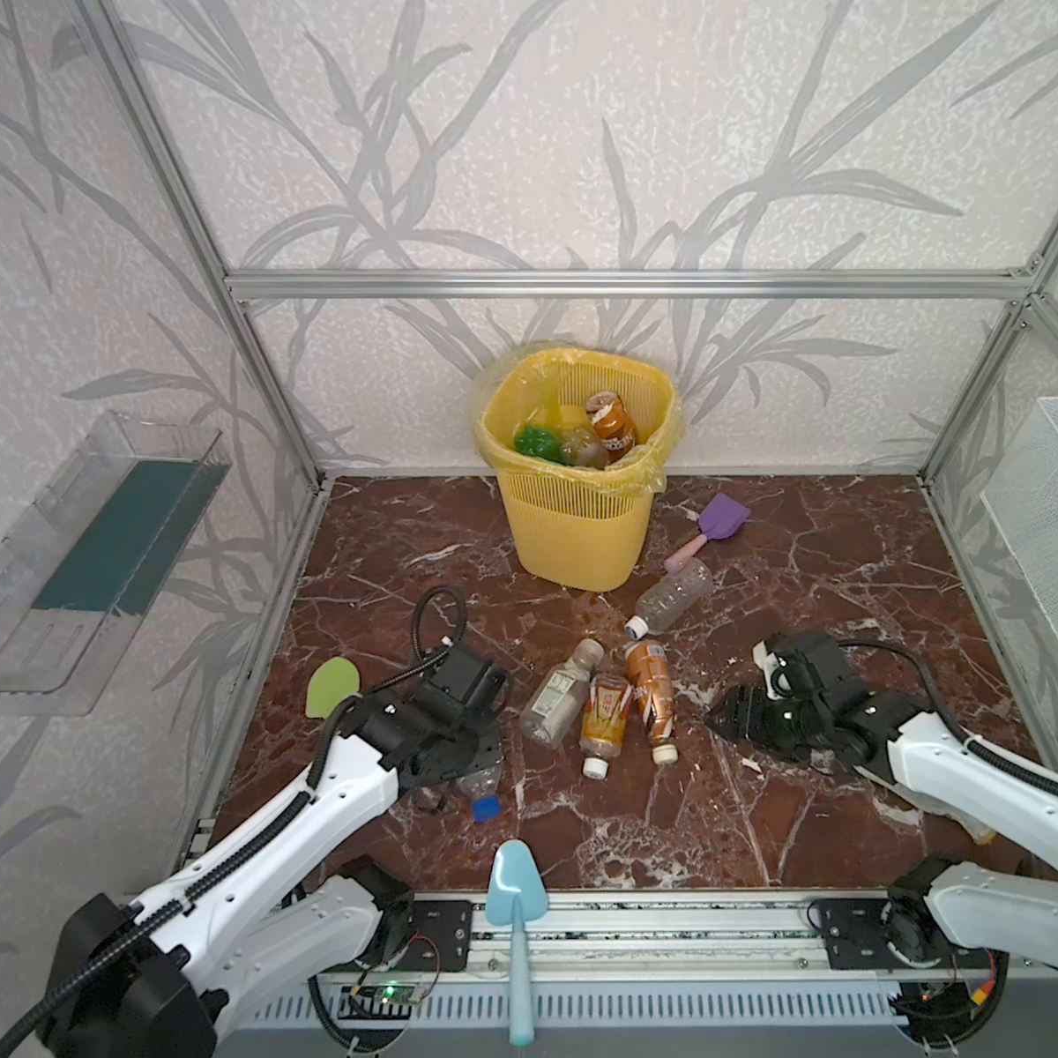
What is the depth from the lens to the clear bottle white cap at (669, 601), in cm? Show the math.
True size ≈ 16.7 cm
Opposite edges: (624, 625), (714, 577)
Size in pixels = √((714 − 624)² + (625 − 577)²) = 102 px
Focal length ≈ 650 px
Depth = focal length × true size ÷ size in pixels = 650 × 16.7 ÷ 102 = 106.4 cm
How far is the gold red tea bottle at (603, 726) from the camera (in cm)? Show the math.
True size ≈ 14.5 cm
Opposite edges: (594, 782), (612, 671)
Size in pixels = √((612 − 594)² + (782 − 671)²) = 112 px
Depth = focal length × true size ÷ size in pixels = 650 × 14.5 ÷ 112 = 84.2 cm
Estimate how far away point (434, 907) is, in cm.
76.3
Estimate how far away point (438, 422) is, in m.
1.195
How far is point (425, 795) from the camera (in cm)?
85.9
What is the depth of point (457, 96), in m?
0.805
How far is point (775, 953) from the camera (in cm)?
74.4
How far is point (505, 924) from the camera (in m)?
0.758
